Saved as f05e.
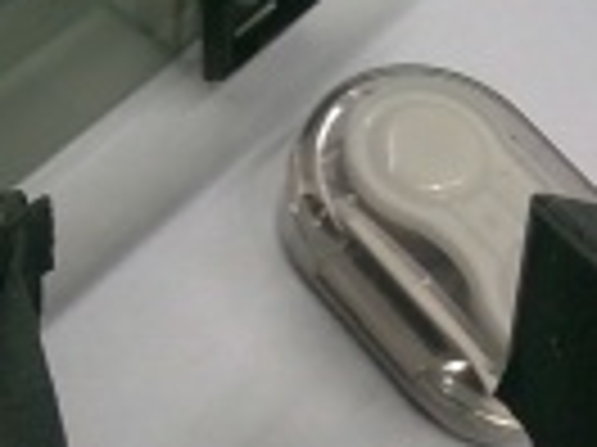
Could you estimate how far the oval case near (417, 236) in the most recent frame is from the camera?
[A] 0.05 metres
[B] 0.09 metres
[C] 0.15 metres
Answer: C
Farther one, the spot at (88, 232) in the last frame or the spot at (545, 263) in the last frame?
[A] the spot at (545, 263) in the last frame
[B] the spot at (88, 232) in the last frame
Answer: B
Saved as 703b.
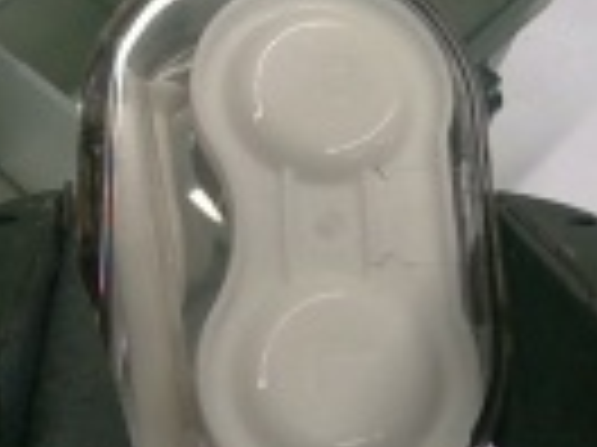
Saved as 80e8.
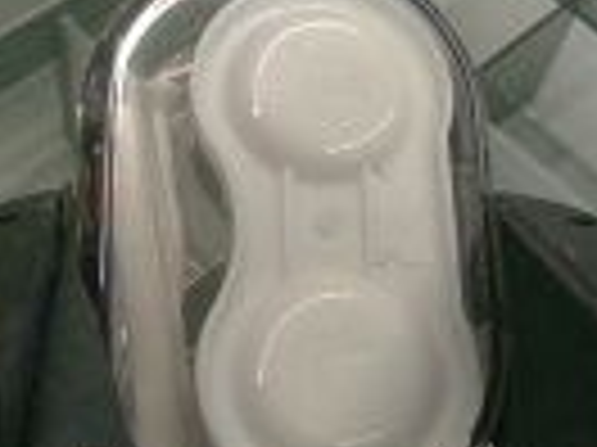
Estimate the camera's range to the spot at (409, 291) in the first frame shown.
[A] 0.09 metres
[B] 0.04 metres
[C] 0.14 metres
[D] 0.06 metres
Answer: C
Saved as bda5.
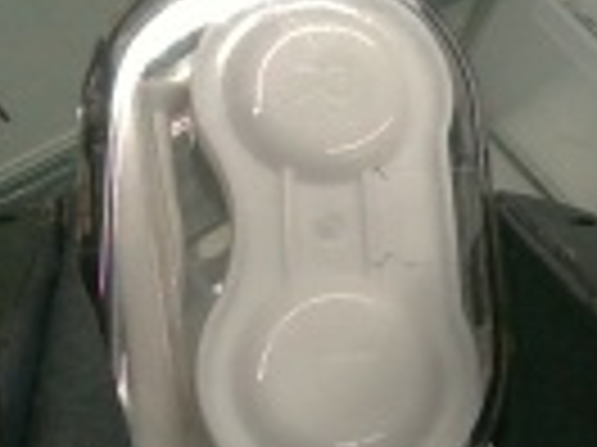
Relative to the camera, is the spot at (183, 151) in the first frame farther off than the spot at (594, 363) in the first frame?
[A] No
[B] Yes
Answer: B
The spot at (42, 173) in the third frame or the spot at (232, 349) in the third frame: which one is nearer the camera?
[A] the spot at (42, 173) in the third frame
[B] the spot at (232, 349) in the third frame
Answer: B
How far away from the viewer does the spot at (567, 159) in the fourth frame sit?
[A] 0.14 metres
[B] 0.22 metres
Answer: B
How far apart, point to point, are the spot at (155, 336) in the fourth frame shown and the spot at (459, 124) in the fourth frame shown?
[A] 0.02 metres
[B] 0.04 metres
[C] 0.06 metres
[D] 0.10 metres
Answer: B
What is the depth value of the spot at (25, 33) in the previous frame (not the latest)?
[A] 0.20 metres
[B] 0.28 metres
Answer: A
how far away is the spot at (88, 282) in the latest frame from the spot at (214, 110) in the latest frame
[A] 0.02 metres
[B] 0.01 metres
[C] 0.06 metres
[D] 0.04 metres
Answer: A
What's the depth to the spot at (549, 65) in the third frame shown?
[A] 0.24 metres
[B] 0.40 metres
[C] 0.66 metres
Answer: A
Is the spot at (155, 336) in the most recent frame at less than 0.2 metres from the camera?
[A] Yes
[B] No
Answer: A
